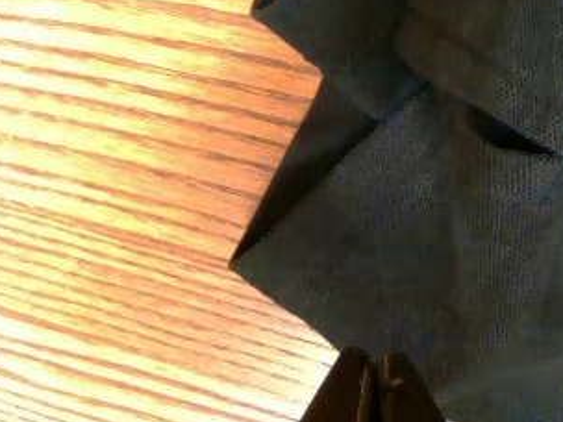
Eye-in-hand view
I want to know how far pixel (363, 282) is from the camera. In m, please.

Around 0.158 metres.

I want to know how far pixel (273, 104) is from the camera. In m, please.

Around 0.151 metres.

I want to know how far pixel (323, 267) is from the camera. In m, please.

Around 0.160 metres.

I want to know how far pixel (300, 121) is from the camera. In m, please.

Around 0.150 metres.

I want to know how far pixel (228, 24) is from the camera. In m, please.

Around 0.148 metres.

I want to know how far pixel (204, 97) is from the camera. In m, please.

Around 0.157 metres.

